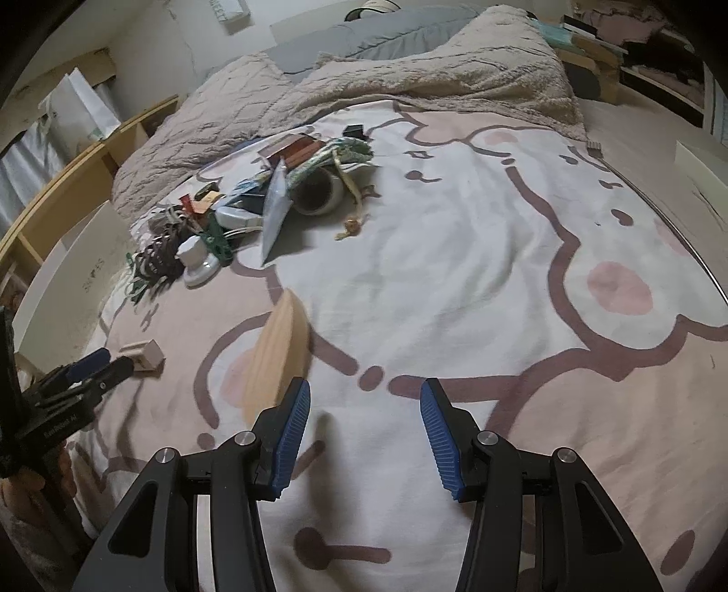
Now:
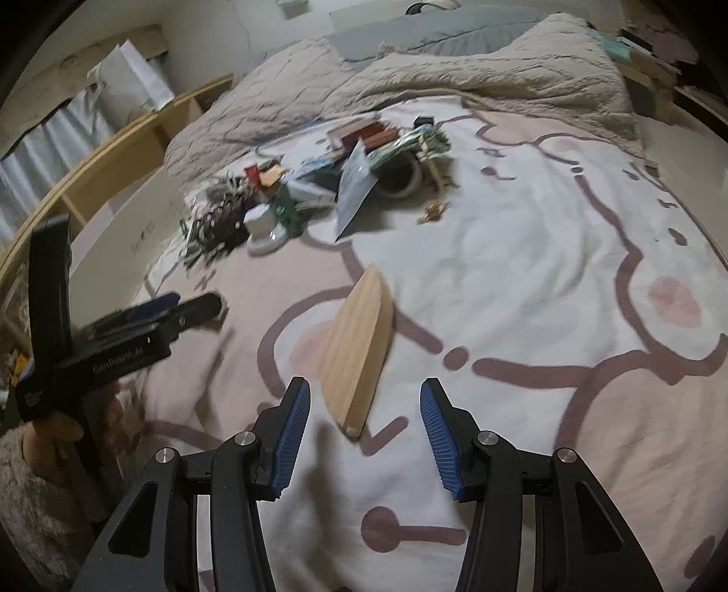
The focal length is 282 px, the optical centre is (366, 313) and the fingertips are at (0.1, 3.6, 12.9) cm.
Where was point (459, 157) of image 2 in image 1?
[385, 164]
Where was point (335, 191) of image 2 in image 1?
[260, 214]
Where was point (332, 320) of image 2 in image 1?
[253, 349]
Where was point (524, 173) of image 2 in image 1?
[451, 172]
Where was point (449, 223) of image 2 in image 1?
[368, 236]
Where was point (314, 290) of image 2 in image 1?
[241, 318]
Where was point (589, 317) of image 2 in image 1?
[515, 319]
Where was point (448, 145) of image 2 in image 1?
[370, 154]
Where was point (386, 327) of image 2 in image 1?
[302, 352]
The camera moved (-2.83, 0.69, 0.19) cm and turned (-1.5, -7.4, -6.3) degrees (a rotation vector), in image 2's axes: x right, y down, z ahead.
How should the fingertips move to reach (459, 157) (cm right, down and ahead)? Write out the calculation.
Same point in image 1: (385, 164)
Lens distortion: too large to triangulate
Depth ≈ 25.2 cm
Right of the camera ≈ 9.8 cm
Down from the camera ≈ -16.5 cm
Offset = (right, down, depth) - fingertips = (9.8, -16.5, 25.2) - (0.1, 3.6, 12.9) = (9.7, -20.1, 12.3) cm
Is that point where the fingertips would close? no
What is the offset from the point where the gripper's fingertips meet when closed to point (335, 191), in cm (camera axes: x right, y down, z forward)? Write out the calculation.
Same point in image 1: (260, 214)
Lens distortion: too large to triangulate
Depth ≈ 27.0 cm
Right of the camera ≈ -3.2 cm
Down from the camera ≈ -12.6 cm
Offset = (right, down, depth) - fingertips = (-3.2, -12.6, 27.0) - (0.1, 3.6, 12.9) = (-3.3, -16.2, 14.1) cm
Is that point where the fingertips would close? no
